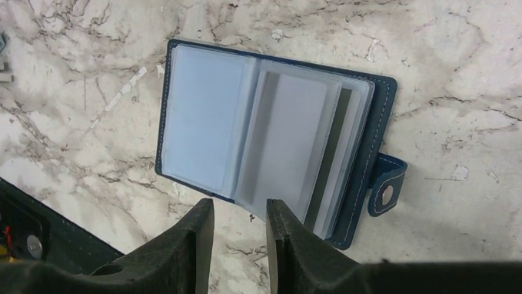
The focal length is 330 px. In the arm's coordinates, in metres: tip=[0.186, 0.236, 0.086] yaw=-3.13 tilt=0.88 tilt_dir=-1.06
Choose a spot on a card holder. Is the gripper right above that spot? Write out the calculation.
Card holder: pixel (274, 121)
Going straight down, the gripper lands at: (293, 183)
Offset right in the image ≈ -0.013 m
Offset up in the image ≈ 0.037 m
Image right, in the arm's axes = (cos(yaw), sin(yaw)) = (cos(-3.13), sin(-3.13)) = (-1.000, -0.012)
Image up, in the arm's axes = (-sin(yaw), cos(yaw)) = (0.012, -1.000)
Move = offset right · image right + offset up · image up = -0.013 · (-1.000, -0.012) + 0.037 · (0.012, -1.000) = (0.013, -0.037) m
Target = tip + move = (0.186, 0.236) + (0.013, -0.037) = (0.199, 0.199) m
Length of the move = √(0.013² + (-0.037)²) = 0.039 m
Lined up (within 0.02 m)? 0.039 ≥ 0.02, so no
